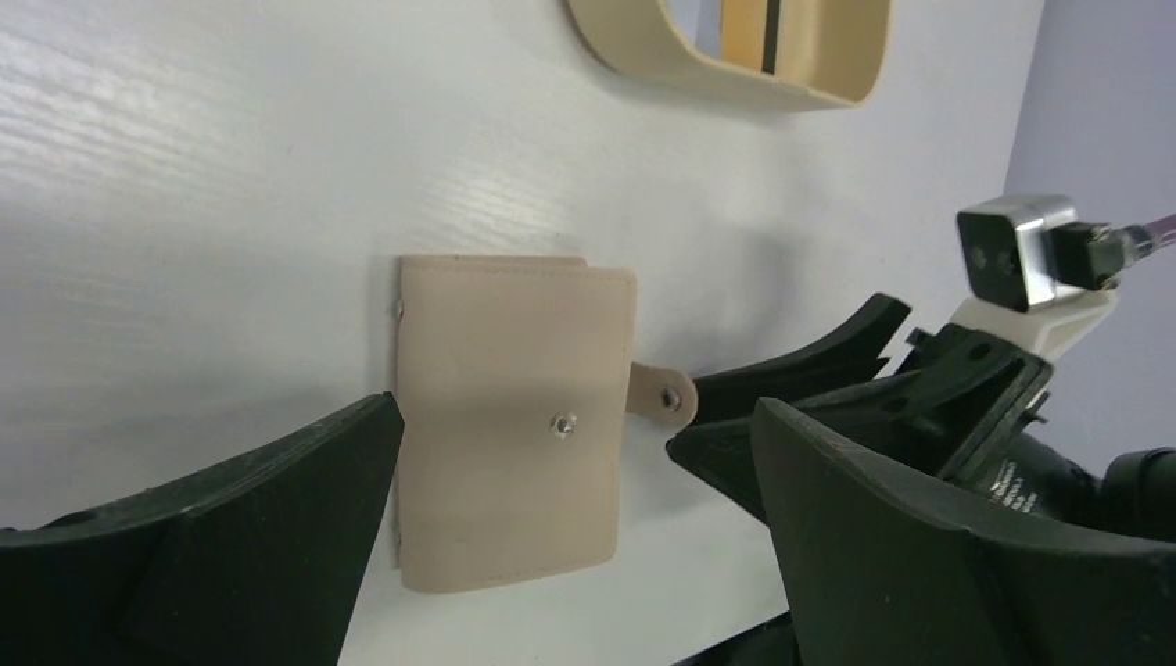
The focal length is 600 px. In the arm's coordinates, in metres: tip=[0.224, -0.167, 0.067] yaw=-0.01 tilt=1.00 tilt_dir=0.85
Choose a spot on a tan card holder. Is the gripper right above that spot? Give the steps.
Tan card holder: pixel (520, 378)
Spot straight below the gripper: (459, 368)
Offset right in the image ≈ 0.020 m
Offset up in the image ≈ -0.006 m
Image right, in the arm's axes = (cos(yaw), sin(yaw)) = (cos(-0.01), sin(-0.01)) = (1.000, -0.010)
Image up, in the arm's axes = (-sin(yaw), cos(yaw)) = (0.010, 1.000)
Move = offset right × image right + offset up × image up = 0.020 × (1.000, -0.010) + (-0.006) × (0.010, 1.000) = (0.020, -0.006) m
Goal = tip + move = (0.224, -0.167) + (0.020, -0.006) = (0.244, -0.173) m
Distance to move = √(0.020² + (-0.006)²) = 0.021 m
Lined up (within 0.02 m)? 0.021 ≥ 0.02, so no
